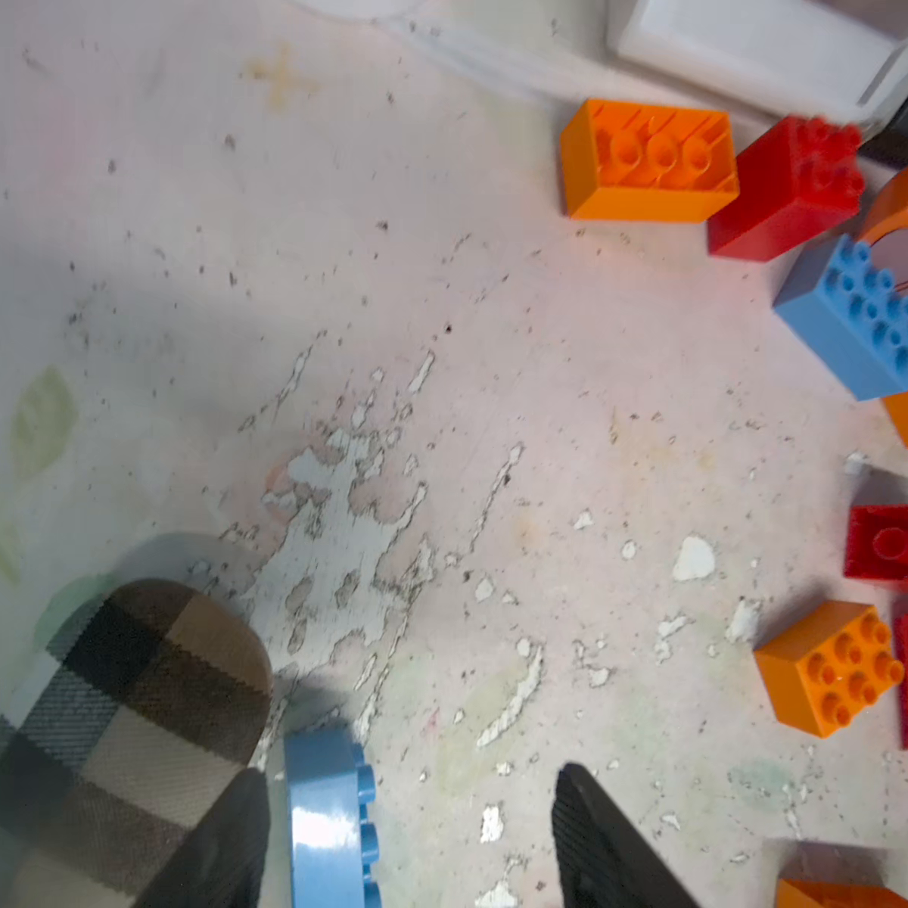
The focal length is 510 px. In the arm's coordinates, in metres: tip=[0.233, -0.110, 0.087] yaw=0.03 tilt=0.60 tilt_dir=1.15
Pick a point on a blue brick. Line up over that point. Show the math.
Blue brick: pixel (328, 816)
Spot straight below the gripper: (342, 665)
Gap right in the image ≈ -0.007 m
Gap up in the image ≈ -0.034 m
Image right, in the arm's axes = (cos(yaw), sin(yaw)) = (cos(0.03), sin(0.03)) = (1.000, 0.030)
Image up, in the arm's axes = (-sin(yaw), cos(yaw)) = (-0.030, 1.000)
Move = gap right · image right + gap up · image up = -0.007 · (1.000, 0.030) + (-0.034) · (-0.030, 1.000) = (-0.006, -0.034) m
Target = tip + move = (0.233, -0.110) + (-0.006, -0.034) = (0.227, -0.144) m
Distance to move = √((-0.006)² + (-0.034)²) = 0.035 m
Lined up before the move (within 0.02 m)? 0.035 ≥ 0.02, so no
